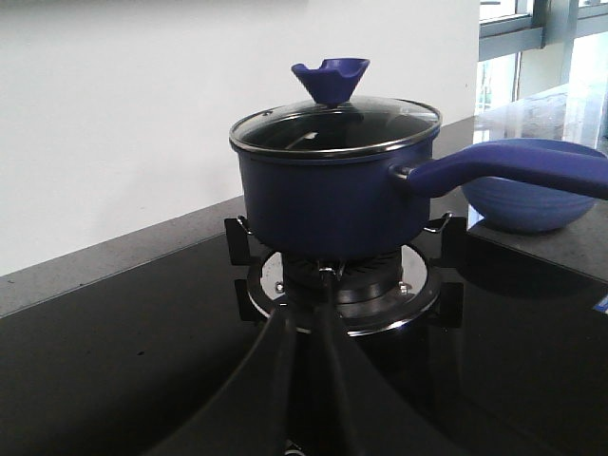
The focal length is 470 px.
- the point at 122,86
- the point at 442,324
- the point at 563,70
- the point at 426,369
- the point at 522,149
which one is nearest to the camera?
the point at 522,149

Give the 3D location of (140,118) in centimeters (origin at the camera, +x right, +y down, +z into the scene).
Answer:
(-19.1, -10.5, 54.6)

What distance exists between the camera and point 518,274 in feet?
1.392

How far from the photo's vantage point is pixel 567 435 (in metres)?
0.269

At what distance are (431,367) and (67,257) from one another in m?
0.406

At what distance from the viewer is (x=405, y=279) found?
1.339 ft

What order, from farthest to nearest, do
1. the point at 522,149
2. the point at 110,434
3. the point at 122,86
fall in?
the point at 122,86 → the point at 110,434 → the point at 522,149

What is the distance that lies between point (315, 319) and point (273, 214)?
24.5 cm

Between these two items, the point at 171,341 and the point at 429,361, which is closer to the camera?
the point at 429,361

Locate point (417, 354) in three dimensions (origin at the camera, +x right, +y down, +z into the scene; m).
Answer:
(0.081, 0.105, 0.338)

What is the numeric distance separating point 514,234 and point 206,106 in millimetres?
392

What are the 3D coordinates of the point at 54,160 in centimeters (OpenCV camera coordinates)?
(-26.6, -5.2, 50.2)

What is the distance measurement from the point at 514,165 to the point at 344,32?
0.515 meters

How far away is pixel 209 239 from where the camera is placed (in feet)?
1.734

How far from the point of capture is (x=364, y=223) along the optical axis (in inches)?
12.89

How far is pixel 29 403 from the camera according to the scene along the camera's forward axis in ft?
1.070

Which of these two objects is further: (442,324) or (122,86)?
(122,86)

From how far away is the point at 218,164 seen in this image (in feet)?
2.061

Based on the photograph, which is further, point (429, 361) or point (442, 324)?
point (442, 324)

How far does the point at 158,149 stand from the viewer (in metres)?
0.570

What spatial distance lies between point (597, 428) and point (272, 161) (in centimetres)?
25.3

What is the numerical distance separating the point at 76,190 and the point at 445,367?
42.3 centimetres

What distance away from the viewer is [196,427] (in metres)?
0.062
